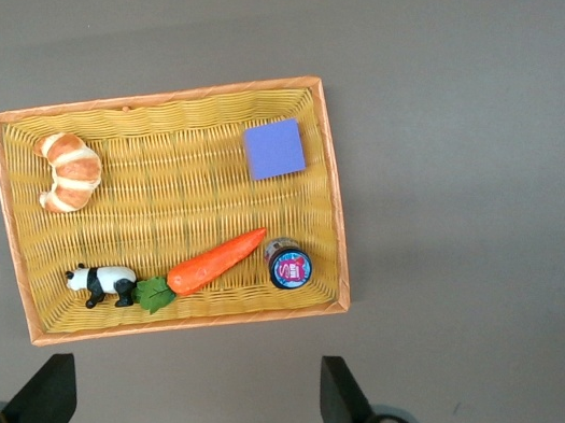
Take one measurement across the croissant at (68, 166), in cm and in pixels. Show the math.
Actual span: about 9.3 cm
Edges: (65, 134), (73, 210)
Span in the image = sqrt((73 - 65)^2 + (210 - 134)^2) = 76 px
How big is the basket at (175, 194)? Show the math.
Actual span: about 39.5 cm
Edges: (6, 231), (339, 191)
Span in the image = sqrt((339 - 6)^2 + (231 - 191)^2) = 335 px
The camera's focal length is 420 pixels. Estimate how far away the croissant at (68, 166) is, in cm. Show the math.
Depth = focal length * actual span / span in the image = 420 * 9.3 / 76 = 51.4 cm
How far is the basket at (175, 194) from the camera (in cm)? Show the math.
Depth = focal length * actual span / span in the image = 420 * 39.5 / 335 = 49.5 cm
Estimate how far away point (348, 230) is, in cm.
55.9
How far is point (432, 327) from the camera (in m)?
0.571
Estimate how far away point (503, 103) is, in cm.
54.4
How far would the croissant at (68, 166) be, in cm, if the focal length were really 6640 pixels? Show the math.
Depth = focal length * actual span / span in the image = 6640 * 9.3 / 76 = 812.5 cm
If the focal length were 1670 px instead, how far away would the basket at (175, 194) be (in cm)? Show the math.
Depth = focal length * actual span / span in the image = 1670 * 39.5 / 335 = 196.9 cm
